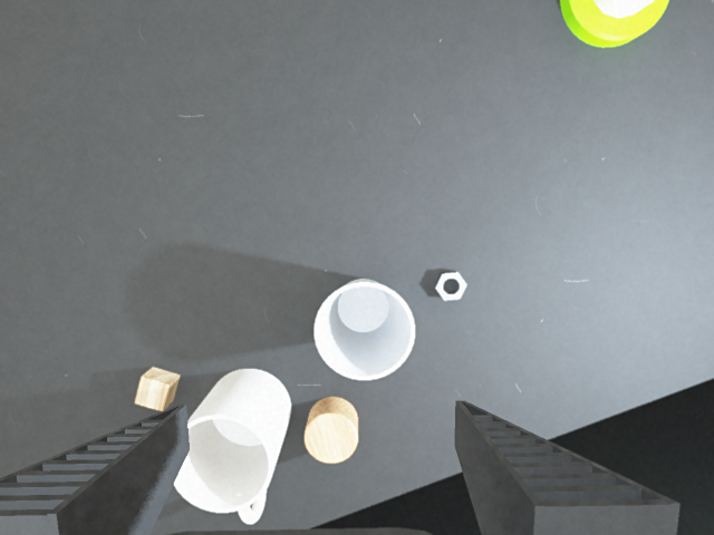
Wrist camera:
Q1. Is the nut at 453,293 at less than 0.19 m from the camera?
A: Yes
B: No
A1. B: No

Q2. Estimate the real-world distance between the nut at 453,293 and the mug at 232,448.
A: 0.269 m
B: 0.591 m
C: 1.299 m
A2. A: 0.269 m

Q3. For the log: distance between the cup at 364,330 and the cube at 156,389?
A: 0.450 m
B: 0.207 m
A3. B: 0.207 m

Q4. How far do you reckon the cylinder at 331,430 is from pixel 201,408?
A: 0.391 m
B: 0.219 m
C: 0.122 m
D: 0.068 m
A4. C: 0.122 m

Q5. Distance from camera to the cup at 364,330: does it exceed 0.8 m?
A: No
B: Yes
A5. A: No

